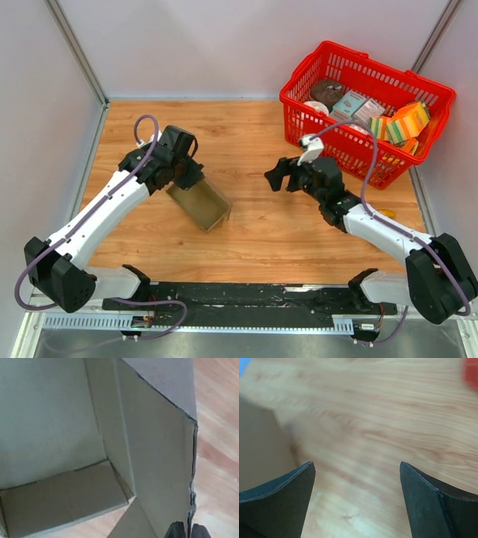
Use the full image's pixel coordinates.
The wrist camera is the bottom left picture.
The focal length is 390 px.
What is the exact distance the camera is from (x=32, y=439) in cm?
28.8

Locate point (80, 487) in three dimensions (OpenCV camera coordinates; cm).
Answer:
(-2.7, 2.9, 29.7)

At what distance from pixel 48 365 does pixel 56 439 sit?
2.08 inches

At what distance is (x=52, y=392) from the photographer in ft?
0.91

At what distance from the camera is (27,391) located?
0.27 metres

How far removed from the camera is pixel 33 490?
0.30 m

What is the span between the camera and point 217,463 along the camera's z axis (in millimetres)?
388

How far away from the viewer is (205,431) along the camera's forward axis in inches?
14.53

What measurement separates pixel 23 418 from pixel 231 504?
24.3 centimetres

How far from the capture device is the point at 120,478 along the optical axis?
0.29m

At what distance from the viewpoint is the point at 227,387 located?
0.36 m

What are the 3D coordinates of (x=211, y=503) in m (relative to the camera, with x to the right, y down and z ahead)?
(0.097, 0.059, 0.404)

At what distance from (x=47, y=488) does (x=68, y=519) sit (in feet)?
0.10
